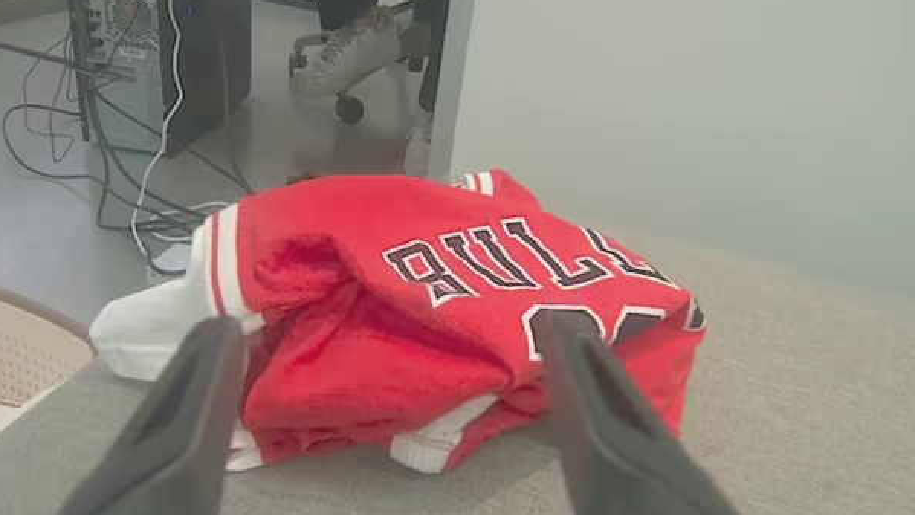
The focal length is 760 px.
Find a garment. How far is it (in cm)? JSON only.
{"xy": [388, 274], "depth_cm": 28.3}
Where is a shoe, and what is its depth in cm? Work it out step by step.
Location: (362, 48)
Edges: (294, 88), (398, 26)
Apparent span = √((398 − 294)² + (88 − 26)²) = 121 px
Real span ≈ 29.9 cm
Depth = focal length × real span / apparent span = 760 × 29.9 / 121 = 187.8 cm
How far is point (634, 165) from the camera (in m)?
0.870
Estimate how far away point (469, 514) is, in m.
0.304
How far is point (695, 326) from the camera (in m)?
0.340
